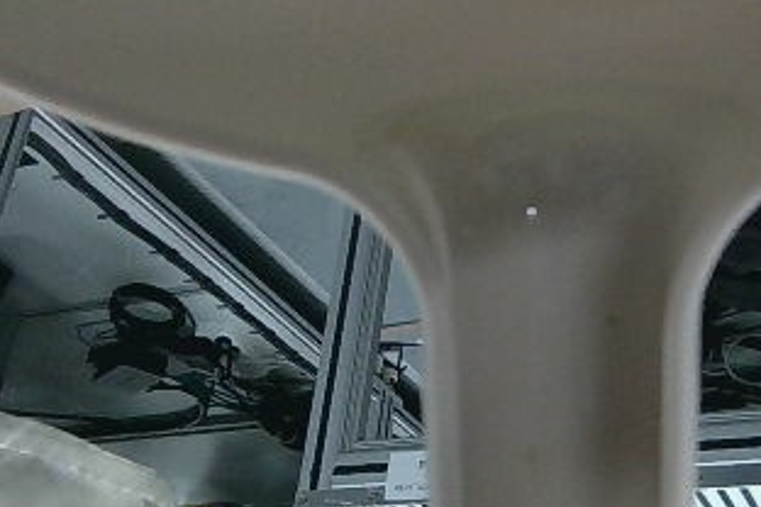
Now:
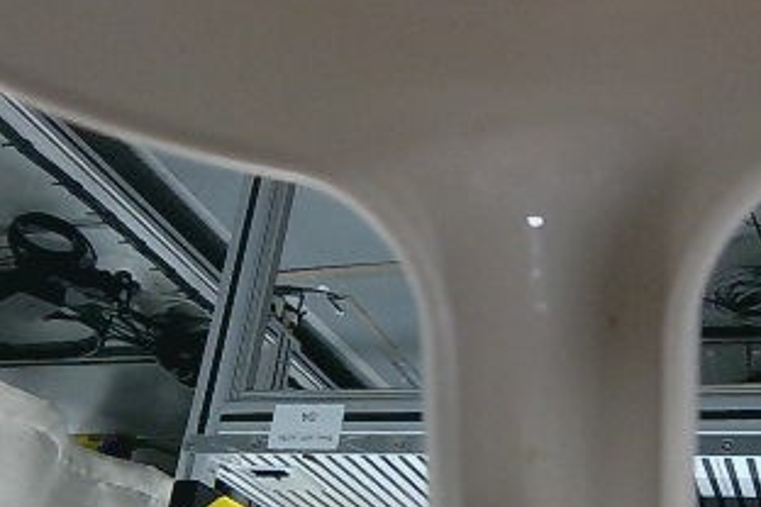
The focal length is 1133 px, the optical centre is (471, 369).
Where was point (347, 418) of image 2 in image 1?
hidden
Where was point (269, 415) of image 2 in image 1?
[383, 465]
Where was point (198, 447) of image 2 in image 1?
[312, 503]
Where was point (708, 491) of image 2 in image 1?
out of view
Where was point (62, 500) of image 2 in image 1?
out of view
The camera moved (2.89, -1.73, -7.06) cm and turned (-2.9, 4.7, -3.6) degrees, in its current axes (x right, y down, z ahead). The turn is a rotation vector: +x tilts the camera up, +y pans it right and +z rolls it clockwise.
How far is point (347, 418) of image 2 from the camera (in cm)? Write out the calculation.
Same point in image 1: hidden, so can't triangulate
Depth ~ 112.0 cm
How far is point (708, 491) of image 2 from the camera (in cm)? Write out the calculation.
Same point in image 1: out of view, so can't triangulate
Depth ~ 108.9 cm
